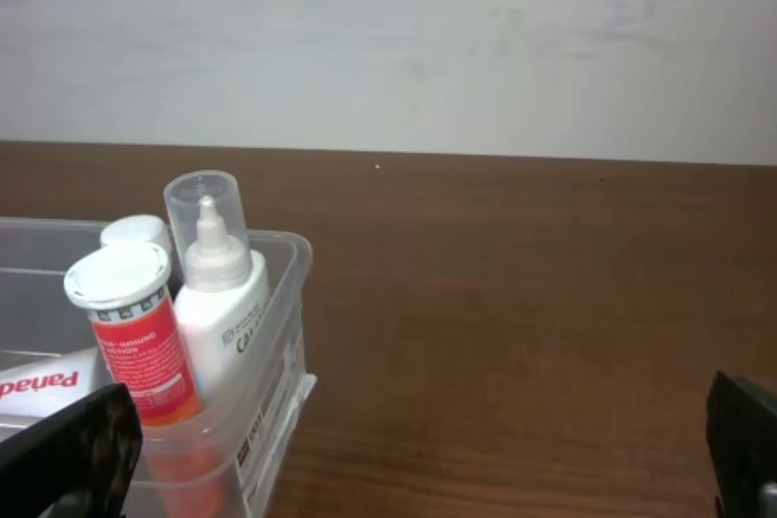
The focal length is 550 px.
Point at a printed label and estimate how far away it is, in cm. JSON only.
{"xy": [142, 342], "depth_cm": 19.7}
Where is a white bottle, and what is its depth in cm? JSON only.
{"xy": [221, 305], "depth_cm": 23.6}
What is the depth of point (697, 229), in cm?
47.1
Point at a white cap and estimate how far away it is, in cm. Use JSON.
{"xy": [216, 256], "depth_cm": 23.6}
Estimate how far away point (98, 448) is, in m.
0.077
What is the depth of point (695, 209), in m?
0.505
